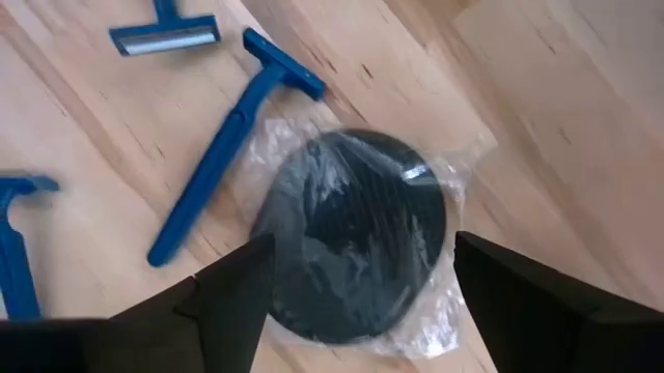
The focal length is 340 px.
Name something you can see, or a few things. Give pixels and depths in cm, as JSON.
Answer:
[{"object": "blue razor", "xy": [230, 144], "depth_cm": 14.5}]

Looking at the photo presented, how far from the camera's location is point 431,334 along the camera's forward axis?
15.3 centimetres

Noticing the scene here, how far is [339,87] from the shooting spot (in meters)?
0.142

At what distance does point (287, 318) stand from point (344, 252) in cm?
4.1

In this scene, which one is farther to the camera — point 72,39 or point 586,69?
point 72,39

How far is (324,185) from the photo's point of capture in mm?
143

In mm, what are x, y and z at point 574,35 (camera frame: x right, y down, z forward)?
(90, -59, 128)

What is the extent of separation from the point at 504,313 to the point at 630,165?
0.100m

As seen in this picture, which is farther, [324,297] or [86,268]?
[86,268]

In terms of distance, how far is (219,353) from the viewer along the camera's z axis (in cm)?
6.6

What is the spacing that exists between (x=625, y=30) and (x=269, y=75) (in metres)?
0.138

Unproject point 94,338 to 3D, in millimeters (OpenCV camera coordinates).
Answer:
(-27, 16, 36)

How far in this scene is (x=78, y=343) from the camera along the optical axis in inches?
1.36

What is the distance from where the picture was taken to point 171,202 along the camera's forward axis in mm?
160

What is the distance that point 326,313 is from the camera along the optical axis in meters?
0.147

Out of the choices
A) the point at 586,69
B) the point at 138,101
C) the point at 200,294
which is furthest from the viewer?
the point at 138,101

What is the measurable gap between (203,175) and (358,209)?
0.070 m

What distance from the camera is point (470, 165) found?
140 mm
